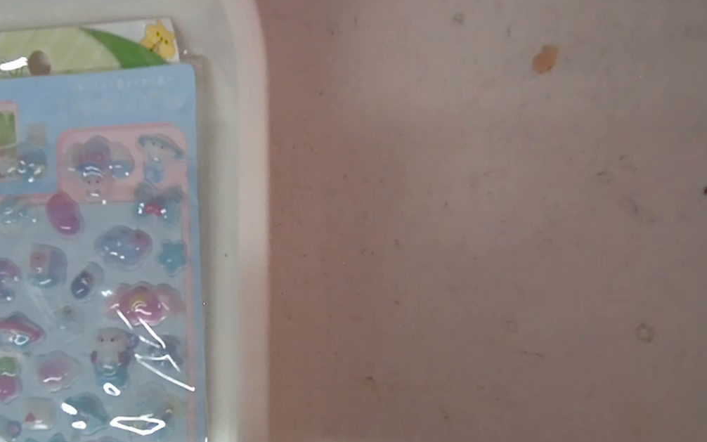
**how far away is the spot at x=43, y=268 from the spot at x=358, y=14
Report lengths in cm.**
12.4 centimeters.

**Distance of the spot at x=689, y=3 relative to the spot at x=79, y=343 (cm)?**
20.0 centimeters.

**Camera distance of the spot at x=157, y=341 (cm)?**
13.4 centimeters.

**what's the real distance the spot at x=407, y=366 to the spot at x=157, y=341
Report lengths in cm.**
7.7 centimeters.

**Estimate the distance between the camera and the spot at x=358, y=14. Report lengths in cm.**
15.7 centimeters.

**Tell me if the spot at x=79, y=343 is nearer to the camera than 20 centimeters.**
Yes.

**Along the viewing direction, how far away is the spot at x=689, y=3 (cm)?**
16.3 centimeters.

